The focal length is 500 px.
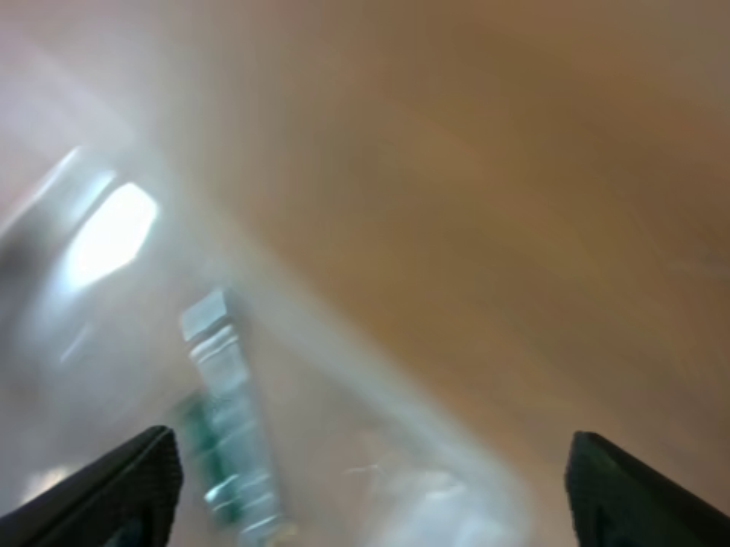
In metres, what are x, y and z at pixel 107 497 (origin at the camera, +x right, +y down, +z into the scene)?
(-0.037, 0.032, 0.071)

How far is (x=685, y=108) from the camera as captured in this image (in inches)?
15.35

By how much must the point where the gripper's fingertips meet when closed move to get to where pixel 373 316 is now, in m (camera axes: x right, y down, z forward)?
(0.004, -0.006, 0.230)

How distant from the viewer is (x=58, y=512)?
6.2cm

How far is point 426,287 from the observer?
0.33 meters

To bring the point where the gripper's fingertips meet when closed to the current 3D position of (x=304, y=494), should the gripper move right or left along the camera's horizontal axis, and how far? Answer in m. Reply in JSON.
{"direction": "left", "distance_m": 0.037}

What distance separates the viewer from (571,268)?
350 mm

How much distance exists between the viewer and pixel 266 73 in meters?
0.35

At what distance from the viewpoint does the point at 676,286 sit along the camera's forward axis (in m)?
0.36

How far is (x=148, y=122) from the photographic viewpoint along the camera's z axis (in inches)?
13.16

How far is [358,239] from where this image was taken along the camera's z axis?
0.34m

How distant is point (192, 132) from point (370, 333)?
0.18 meters

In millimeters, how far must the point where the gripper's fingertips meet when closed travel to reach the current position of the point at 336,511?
231

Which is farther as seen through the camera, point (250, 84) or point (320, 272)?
point (250, 84)

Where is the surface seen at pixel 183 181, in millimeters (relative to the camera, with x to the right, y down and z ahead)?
(-120, -61, 328)

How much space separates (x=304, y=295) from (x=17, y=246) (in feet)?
0.59

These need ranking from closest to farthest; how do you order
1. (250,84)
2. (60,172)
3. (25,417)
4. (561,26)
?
1. (25,417)
2. (60,172)
3. (250,84)
4. (561,26)

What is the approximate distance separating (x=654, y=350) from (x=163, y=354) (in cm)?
33.1

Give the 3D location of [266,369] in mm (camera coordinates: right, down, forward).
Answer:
(-61, 60, 310)

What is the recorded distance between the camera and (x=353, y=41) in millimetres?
367

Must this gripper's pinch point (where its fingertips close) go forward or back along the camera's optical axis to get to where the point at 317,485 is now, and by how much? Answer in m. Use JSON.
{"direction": "forward", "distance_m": 0.204}

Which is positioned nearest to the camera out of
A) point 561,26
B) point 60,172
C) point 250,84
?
point 60,172

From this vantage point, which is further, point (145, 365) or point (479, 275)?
point (479, 275)

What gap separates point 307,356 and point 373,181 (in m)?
0.13

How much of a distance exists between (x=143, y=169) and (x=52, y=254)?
77mm

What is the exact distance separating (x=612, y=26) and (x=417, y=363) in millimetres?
319

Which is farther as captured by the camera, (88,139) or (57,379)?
(88,139)
